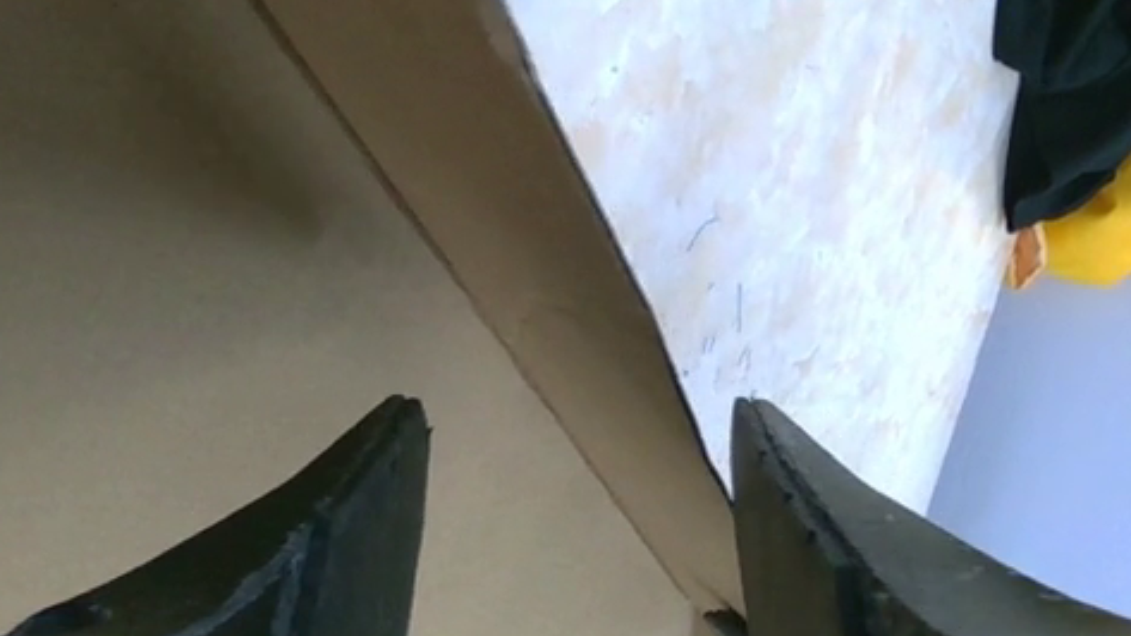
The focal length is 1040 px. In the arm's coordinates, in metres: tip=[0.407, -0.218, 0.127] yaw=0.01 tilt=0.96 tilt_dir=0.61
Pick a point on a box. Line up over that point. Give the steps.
Box: at (60, 175)
Going straight down, the gripper lands at: (179, 251)
Gap right in the image: about -0.021 m
Gap up in the image: about 0.021 m
Image right, in the arm's axes = (cos(yaw), sin(yaw)) = (cos(0.01), sin(0.01)) = (1.000, 0.010)
Image up, in the arm's axes = (-sin(yaw), cos(yaw)) = (-0.010, 1.000)
Move = gap right * image right + gap up * image up = -0.021 * (1.000, 0.010) + 0.021 * (-0.010, 1.000) = (-0.021, 0.021) m
Target = tip + move = (0.407, -0.218) + (-0.021, 0.021) = (0.386, -0.197) m
Length of the move = sqrt((-0.021)^2 + 0.021^2) = 0.030 m
Lined up already (within 0.02 m)? 0.030 >= 0.02, so no
